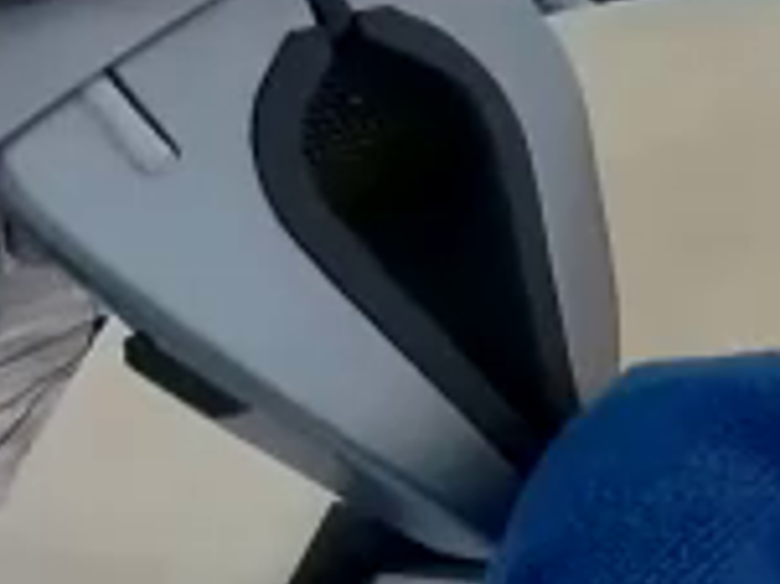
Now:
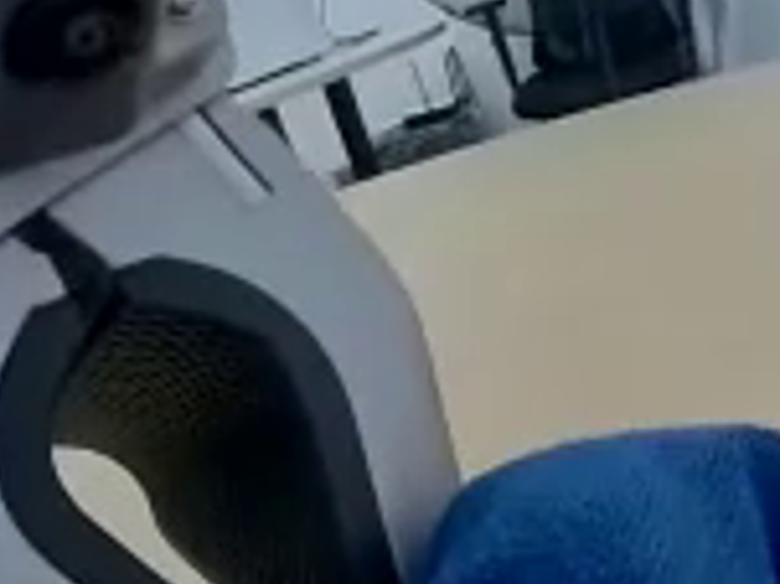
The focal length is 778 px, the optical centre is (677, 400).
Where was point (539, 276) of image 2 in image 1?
[633, 130]
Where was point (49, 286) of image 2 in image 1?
[302, 17]
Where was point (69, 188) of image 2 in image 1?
out of view
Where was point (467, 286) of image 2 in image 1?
hidden
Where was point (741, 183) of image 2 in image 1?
out of view
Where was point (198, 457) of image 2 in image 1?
[379, 202]
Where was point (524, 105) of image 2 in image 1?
out of view
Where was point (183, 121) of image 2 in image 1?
out of view
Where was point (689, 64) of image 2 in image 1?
out of view
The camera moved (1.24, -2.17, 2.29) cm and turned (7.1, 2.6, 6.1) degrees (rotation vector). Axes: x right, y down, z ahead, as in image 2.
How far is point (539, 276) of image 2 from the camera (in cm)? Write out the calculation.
Same point in image 1: (633, 130)
Lens distortion: small
Corrected for the turn = (633, 130) rotated by (-7.1, -2.6, -6.1) degrees = (577, 241)
Parallax in x = 577 − 539 = 38 px
Pixels from centre = 577 − 677 = -100 px
Depth = (focal length × move right − pixels from centre × move ahead) / parallax = (778 × 1.24 − (-100) × 2.29) / 38 = (964.72 − (-229)) / 38 = 1193.72 / 38 = 31.4 cm
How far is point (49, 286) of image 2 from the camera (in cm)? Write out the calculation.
Same point in image 1: (302, 17)
Lens distortion: too large to triangulate
Depth ≈ 7.9 cm
